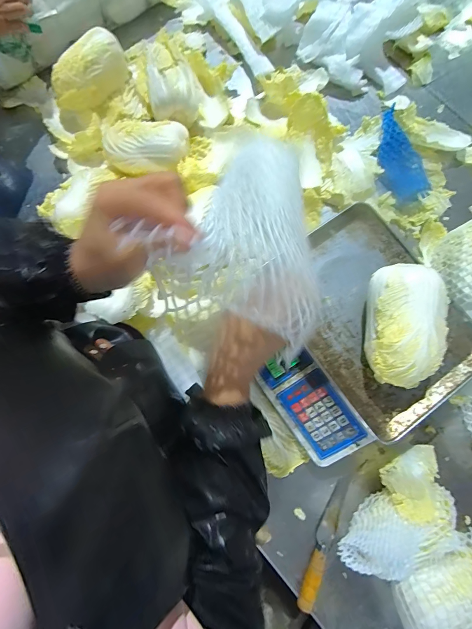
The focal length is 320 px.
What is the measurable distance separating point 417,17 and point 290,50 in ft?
0.921

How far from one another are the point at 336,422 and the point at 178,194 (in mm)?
441

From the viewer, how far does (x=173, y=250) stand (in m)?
0.210

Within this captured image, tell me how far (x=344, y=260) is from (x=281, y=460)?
36.1 cm

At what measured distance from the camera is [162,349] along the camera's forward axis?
552mm

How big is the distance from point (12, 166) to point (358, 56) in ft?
2.556

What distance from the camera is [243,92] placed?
2.421 feet

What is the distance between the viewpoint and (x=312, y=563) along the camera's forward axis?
1.688 ft

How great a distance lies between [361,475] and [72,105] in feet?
3.030

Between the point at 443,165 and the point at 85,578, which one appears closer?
the point at 85,578

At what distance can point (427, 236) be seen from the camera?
646 millimetres

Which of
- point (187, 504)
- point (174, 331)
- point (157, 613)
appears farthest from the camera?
point (174, 331)

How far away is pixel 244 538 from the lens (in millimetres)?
281

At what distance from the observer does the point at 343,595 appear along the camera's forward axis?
0.522m

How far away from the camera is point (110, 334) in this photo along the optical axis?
1.367ft

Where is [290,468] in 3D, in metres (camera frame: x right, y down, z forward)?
(0.094, 0.266, 0.547)

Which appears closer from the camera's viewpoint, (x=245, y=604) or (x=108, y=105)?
(x=245, y=604)

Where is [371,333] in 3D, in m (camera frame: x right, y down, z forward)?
(0.194, 0.027, 0.454)

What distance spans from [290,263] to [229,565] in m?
0.260

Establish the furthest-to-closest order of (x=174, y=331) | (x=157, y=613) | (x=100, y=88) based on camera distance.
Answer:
(x=100, y=88) → (x=174, y=331) → (x=157, y=613)

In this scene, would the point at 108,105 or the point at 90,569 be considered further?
the point at 108,105

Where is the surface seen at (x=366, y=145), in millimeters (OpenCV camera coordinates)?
(284, -369, 689)

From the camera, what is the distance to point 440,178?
67.7cm
